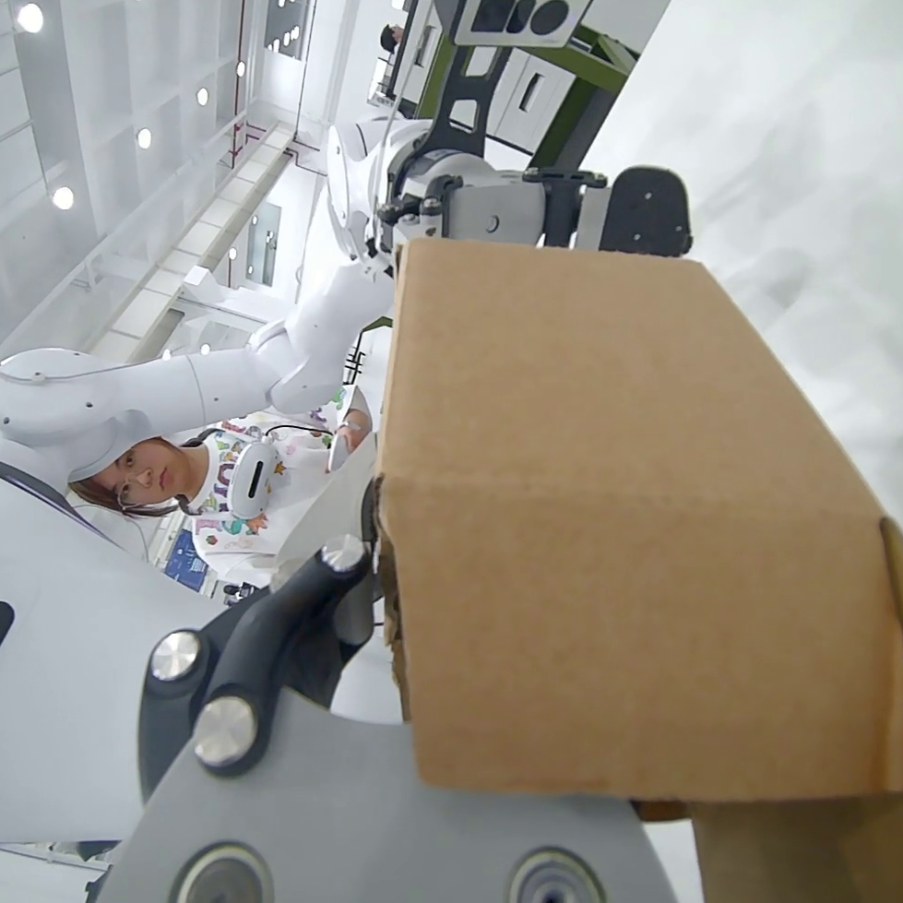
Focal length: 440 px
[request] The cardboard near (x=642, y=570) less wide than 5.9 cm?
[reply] Nope.
